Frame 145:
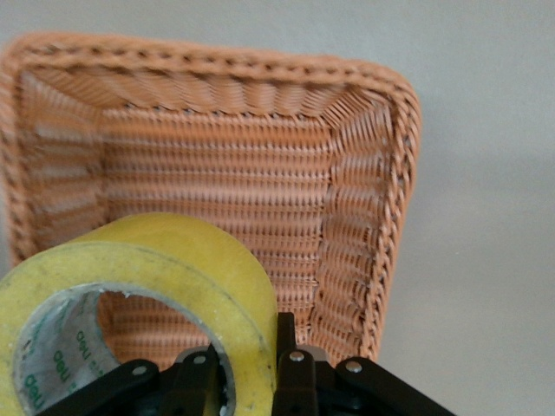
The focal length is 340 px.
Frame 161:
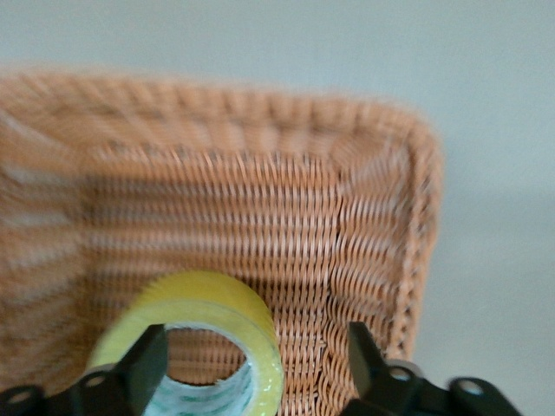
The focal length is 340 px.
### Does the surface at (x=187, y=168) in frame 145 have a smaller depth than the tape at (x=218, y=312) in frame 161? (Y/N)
N.

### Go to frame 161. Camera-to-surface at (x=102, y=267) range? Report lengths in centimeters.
22.5 cm.

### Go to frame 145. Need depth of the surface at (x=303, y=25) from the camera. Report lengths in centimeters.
23.7 cm.

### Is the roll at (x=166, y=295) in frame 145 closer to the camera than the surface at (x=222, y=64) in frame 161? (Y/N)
Y.

